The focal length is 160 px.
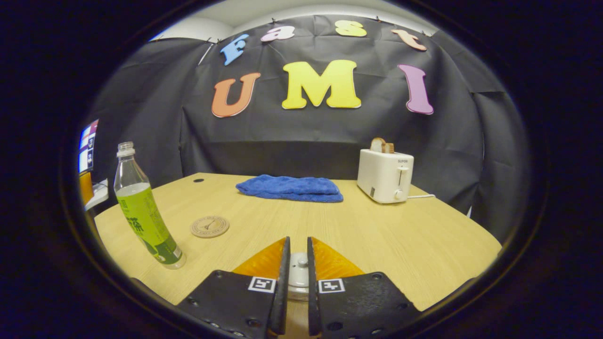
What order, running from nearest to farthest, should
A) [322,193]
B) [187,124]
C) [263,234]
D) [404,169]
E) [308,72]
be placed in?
1. [263,234]
2. [404,169]
3. [322,193]
4. [308,72]
5. [187,124]

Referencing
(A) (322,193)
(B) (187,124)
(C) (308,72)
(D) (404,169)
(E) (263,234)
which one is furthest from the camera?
(B) (187,124)

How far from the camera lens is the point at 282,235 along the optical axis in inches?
10.72

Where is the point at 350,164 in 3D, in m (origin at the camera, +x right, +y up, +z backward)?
(0.207, 0.044, -0.633)

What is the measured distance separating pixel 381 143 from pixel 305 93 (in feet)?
1.382

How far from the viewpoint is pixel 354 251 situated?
217 mm

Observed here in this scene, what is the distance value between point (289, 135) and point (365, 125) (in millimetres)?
342

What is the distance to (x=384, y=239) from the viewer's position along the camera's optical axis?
239 millimetres

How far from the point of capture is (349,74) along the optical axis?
0.526 m

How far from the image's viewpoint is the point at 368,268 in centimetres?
16.9

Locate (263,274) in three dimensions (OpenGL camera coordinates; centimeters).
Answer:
(-2.7, -7.8, -7.8)

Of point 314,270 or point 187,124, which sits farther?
point 187,124

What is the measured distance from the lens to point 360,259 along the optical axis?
7.62 inches

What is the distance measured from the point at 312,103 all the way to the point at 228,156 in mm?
522

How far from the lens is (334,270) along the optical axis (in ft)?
0.276

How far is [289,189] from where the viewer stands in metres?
0.495

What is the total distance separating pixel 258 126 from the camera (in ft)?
2.182

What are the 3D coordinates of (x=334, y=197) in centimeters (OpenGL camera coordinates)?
(9.6, -8.5, -45.6)

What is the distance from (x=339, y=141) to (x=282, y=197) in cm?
35.7

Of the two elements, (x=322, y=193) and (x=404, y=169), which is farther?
(x=322, y=193)

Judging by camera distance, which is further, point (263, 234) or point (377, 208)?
point (377, 208)

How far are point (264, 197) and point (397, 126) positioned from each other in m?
0.629

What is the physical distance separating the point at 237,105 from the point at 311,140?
464mm
